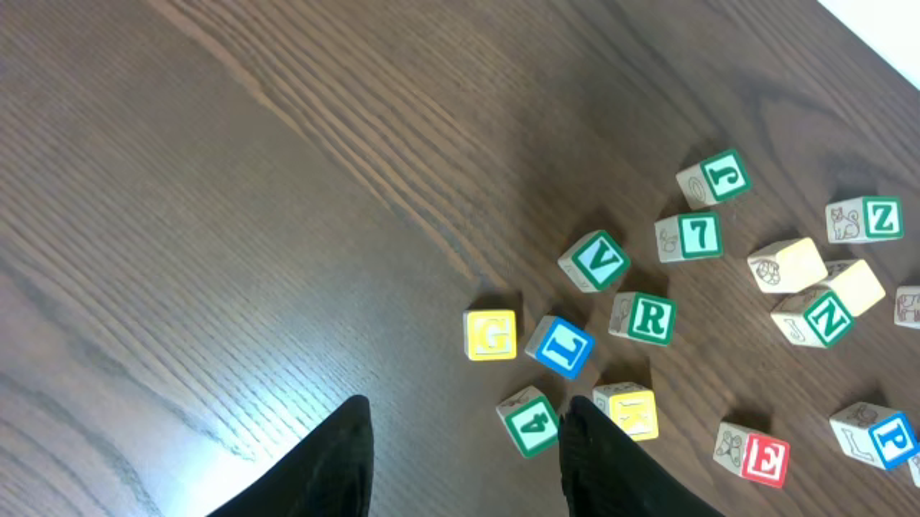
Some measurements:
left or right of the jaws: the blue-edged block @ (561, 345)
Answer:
Right
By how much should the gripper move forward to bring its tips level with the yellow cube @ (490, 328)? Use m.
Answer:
About 0.172 m
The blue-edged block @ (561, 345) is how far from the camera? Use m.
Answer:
About 0.294 m
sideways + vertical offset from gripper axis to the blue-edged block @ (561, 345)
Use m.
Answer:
0.062 m to the right; 0.106 m down
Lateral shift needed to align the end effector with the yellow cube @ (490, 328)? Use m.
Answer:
0.017 m to the right
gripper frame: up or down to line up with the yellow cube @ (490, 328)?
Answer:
Down
